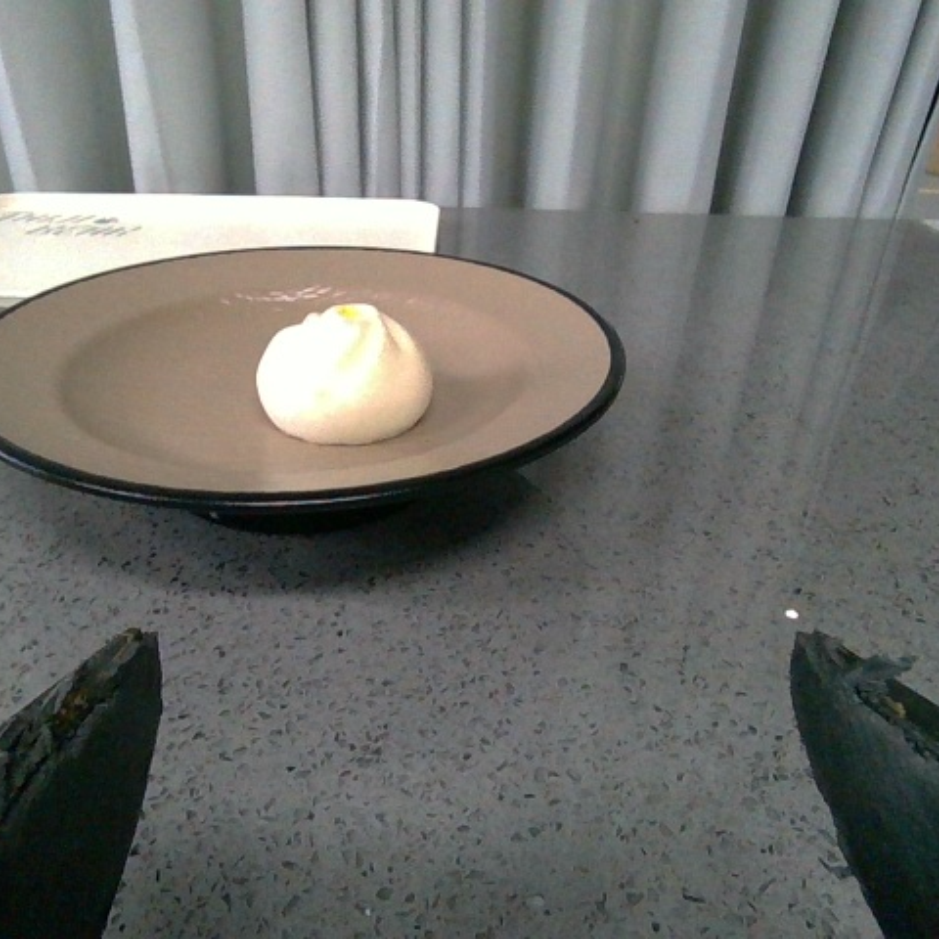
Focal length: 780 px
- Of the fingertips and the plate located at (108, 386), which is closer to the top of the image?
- the plate located at (108, 386)
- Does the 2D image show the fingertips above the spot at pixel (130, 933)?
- yes
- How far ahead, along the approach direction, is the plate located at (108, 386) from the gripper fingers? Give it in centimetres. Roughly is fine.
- 18 cm
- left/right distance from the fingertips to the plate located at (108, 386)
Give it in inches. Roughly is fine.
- left by 4 in
